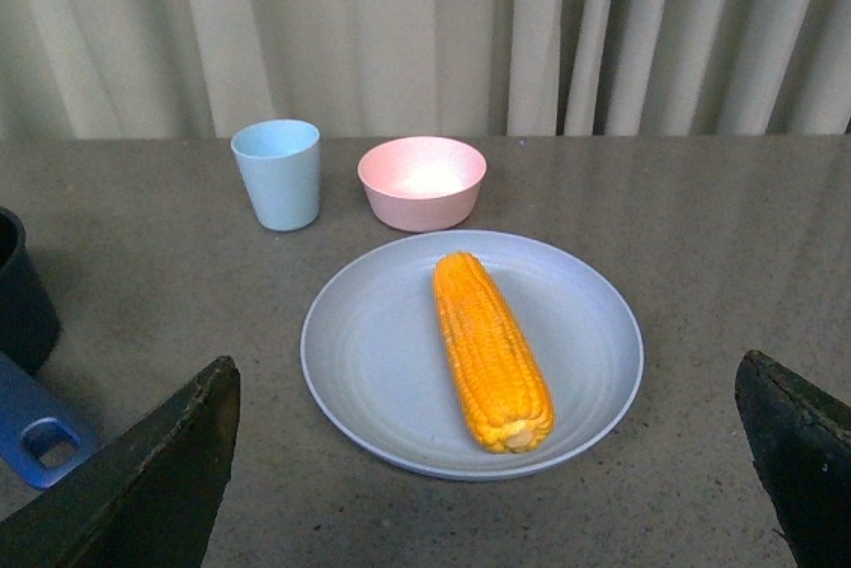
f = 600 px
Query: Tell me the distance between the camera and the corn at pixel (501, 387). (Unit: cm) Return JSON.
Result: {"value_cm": 33.2}
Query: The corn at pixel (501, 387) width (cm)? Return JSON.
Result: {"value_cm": 4.7}
